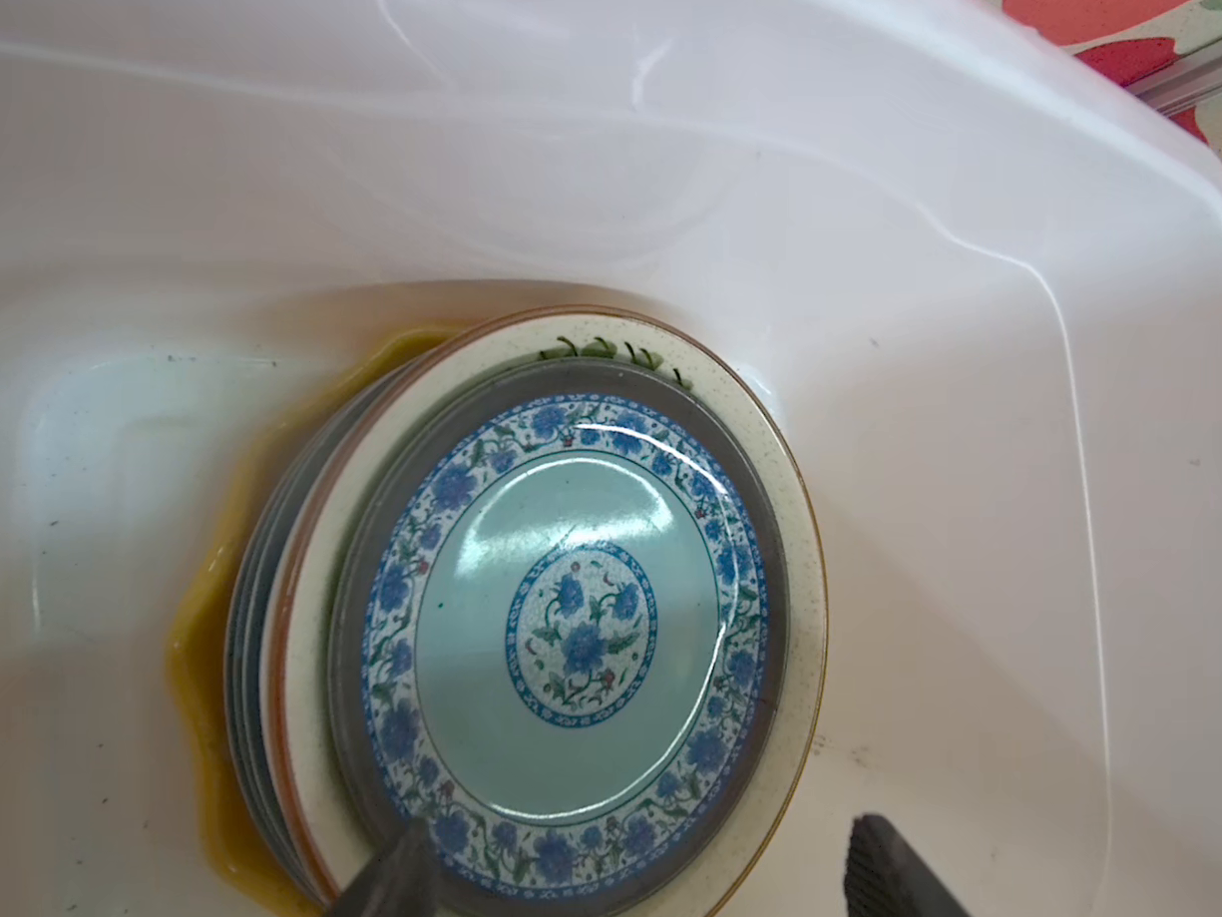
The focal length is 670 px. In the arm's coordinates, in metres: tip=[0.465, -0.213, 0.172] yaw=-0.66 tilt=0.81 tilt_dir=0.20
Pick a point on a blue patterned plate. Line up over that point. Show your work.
Blue patterned plate: pixel (564, 570)
Where the gripper would land: (433, 707)
Gap right in the image ~ 0.038 m
Gap up in the image ~ 0.033 m
Image right, in the arm's axes = (cos(yaw), sin(yaw)) = (cos(-0.66), sin(-0.66)) = (0.790, -0.613)
Image up, in the arm's axes = (-sin(yaw), cos(yaw)) = (0.613, 0.790)
Move = gap right * image right + gap up * image up = 0.038 * (0.790, -0.613) + 0.033 * (0.613, 0.790) = (0.050, 0.003) m
New position = tip + move = (0.465, -0.213) + (0.050, 0.003) = (0.515, -0.210) m
Distance to move = sqrt(0.050**2 + 0.003**2) = 0.050 m
Lined up to begin with (within 0.02 m)? 0.050 >= 0.02, so no
